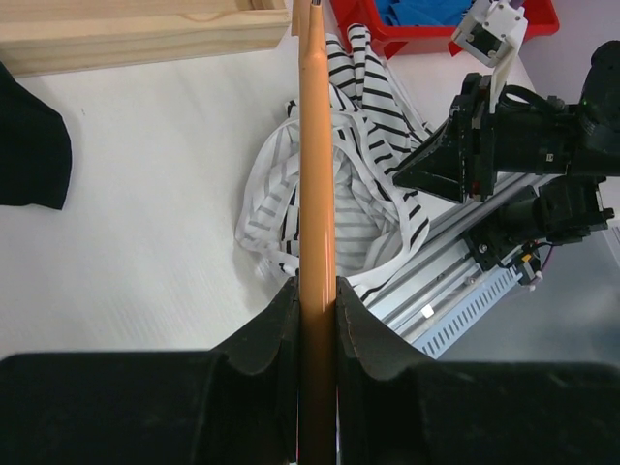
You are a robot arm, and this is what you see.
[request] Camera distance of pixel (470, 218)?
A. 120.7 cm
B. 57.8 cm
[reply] B
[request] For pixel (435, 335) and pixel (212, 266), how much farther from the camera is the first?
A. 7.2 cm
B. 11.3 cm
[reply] B
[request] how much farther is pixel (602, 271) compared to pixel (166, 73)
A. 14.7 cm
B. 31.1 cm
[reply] B
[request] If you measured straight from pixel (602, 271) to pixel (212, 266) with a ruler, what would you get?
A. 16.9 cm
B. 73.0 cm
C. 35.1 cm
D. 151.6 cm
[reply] B
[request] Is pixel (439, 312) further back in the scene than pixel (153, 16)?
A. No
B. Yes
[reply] B
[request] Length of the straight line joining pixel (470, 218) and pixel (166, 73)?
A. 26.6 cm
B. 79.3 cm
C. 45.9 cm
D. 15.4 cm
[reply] C
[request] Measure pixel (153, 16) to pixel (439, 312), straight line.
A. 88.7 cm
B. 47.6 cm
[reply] B
